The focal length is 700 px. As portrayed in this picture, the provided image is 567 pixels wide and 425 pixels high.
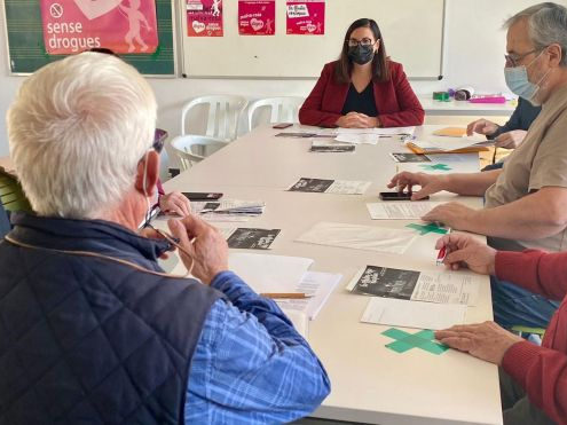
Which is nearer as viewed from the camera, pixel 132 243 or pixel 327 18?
pixel 132 243

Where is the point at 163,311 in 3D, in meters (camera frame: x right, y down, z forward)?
(-0.15, 0.13, 0.89)

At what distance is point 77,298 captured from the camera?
2.94ft

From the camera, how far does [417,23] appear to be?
4908 millimetres

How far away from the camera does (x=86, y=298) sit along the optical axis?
90 cm

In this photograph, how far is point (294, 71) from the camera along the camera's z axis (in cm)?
520

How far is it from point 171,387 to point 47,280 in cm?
21

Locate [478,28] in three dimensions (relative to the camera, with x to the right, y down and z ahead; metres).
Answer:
(1.34, -1.27, 4.84)

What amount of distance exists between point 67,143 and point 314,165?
2.15m

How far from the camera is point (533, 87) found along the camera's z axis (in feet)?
7.05

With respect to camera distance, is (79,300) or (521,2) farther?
(521,2)

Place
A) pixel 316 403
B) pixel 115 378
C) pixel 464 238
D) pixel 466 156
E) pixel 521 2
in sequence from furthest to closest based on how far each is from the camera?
pixel 521 2
pixel 466 156
pixel 464 238
pixel 316 403
pixel 115 378

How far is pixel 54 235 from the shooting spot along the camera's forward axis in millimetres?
938

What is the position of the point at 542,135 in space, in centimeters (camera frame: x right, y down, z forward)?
(75, -22, 203)

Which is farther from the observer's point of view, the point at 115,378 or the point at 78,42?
the point at 78,42

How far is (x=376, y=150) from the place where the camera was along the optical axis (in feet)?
10.9

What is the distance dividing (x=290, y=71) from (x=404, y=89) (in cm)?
139

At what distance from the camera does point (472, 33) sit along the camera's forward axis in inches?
191

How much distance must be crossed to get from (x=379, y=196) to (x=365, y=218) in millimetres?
266

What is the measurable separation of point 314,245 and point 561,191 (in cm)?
69

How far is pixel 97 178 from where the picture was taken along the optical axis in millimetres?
937

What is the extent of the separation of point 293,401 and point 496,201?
1.39 m

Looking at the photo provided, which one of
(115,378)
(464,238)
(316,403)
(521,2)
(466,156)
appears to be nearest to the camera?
(115,378)
